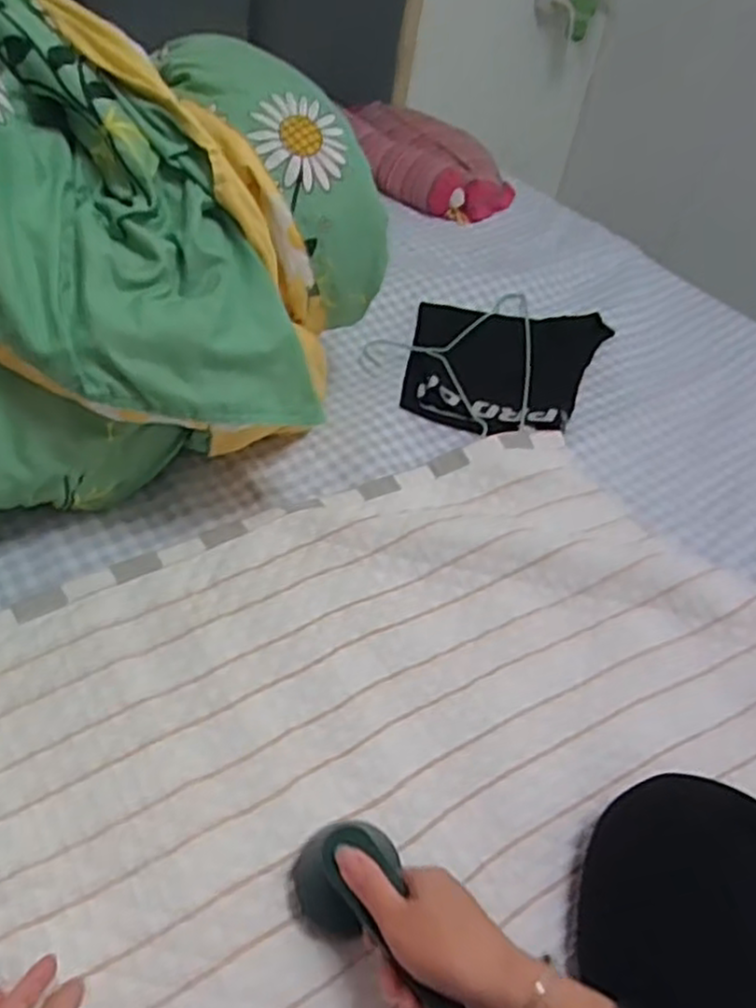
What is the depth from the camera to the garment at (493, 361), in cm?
95.4
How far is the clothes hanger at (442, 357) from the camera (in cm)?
96.4
